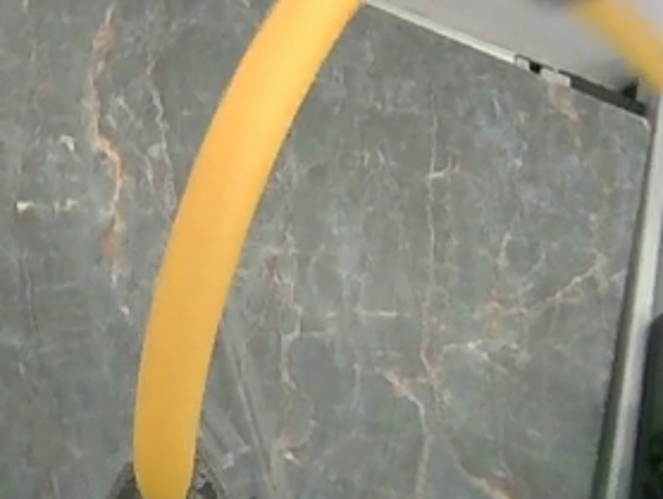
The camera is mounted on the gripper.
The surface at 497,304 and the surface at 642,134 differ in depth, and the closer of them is the surface at 497,304.
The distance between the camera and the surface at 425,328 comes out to 50.8 cm.
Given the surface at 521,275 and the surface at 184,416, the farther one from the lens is the surface at 521,275.
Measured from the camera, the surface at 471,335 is 51.5 cm away.
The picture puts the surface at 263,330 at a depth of 47.7 cm.
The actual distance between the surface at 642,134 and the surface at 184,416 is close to 57.2 cm.
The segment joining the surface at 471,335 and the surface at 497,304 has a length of 2.7 cm.
